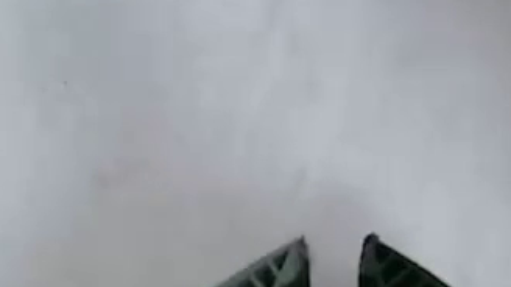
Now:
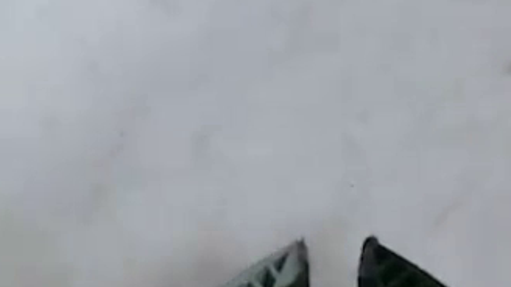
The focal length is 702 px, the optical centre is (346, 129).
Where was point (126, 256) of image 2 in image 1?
[497, 36]
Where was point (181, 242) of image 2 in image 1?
out of view
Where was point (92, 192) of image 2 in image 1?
out of view
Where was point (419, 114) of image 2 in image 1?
out of view
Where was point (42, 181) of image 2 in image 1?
out of view
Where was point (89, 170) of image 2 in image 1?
out of view
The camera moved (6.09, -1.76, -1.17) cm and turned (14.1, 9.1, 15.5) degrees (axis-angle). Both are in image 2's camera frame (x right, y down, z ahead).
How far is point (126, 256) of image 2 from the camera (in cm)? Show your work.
Same point in image 1: (497, 36)
Lens distortion: small
Corrected for the turn = (497, 36) rotated by (-14.1, -9.1, -15.5) degrees = (377, 187)
Parallax in x = 377 - 126 = 251 px
Pixels from centre = 377 - 346 = 31 px
Depth = (focal length * move right - pixels from centre * move ahead) / parallax = (702 * 6.09 - 31 * (-1.17)) / 251 = (4275.18 - (-36.27)) / 251 = 4311.45 / 251 = 17.2 cm
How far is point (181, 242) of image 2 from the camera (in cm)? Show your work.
Same point in image 1: out of view, so can't triangulate
Estimated depth ≈ 17.2 cm
